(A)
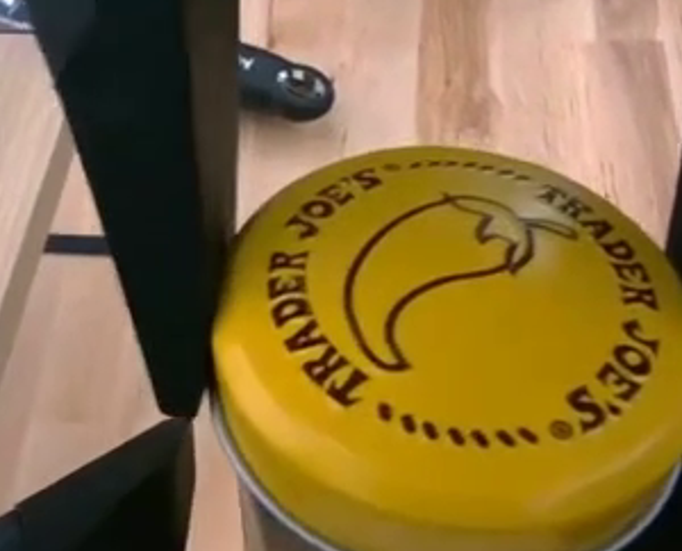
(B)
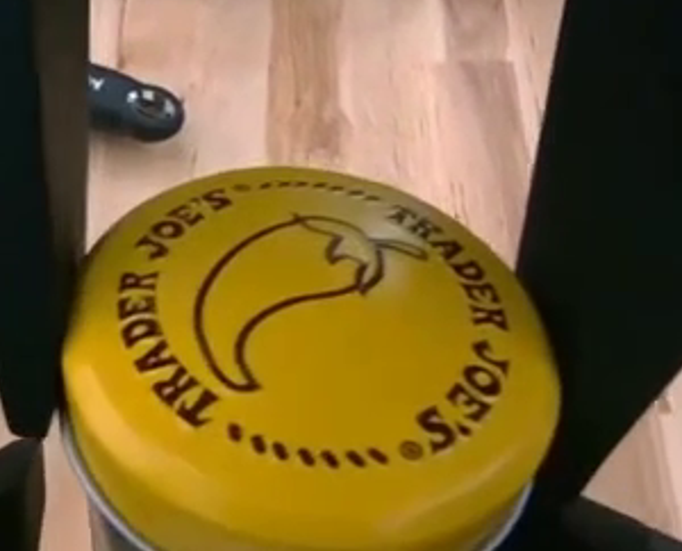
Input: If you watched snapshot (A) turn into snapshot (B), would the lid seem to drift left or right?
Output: left
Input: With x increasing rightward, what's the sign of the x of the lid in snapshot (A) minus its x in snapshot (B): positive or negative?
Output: positive
